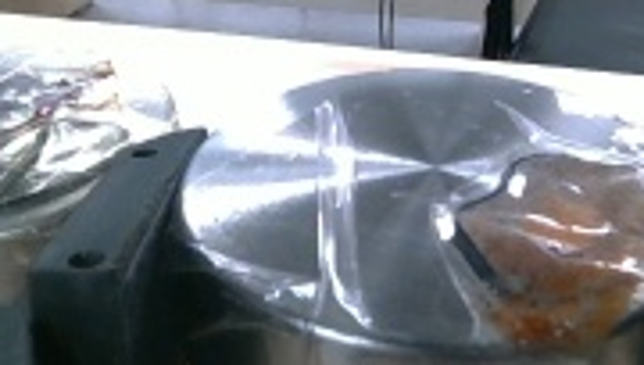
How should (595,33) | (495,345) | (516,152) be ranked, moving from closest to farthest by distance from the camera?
(495,345)
(516,152)
(595,33)

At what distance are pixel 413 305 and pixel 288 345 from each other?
11 mm

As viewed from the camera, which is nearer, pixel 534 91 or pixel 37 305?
pixel 37 305

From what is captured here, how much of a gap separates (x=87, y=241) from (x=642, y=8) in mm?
1216

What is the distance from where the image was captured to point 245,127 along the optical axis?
3.77 inches

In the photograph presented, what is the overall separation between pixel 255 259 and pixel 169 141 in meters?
0.028

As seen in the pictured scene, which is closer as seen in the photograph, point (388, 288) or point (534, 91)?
point (388, 288)

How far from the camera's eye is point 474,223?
7.8 centimetres

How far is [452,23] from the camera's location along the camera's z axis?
158.0 cm

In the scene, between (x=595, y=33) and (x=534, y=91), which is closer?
(x=534, y=91)

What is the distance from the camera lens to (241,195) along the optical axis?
0.277ft

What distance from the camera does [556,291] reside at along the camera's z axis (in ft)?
0.229

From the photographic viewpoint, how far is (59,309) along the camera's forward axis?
69mm

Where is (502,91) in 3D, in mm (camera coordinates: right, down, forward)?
(25, -13, 107)

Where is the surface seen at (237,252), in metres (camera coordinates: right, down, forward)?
(-0.008, 0.007, 0.076)

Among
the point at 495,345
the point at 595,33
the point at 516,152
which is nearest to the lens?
the point at 495,345

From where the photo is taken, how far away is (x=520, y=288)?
0.231ft

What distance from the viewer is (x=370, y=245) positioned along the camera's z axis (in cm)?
7.6

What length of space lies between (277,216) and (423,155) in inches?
0.76

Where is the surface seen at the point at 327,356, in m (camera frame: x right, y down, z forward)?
(0.001, 0.015, 0.067)

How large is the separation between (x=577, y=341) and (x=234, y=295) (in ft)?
0.100

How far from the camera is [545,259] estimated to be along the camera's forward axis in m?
0.073

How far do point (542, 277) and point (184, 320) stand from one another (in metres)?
0.036
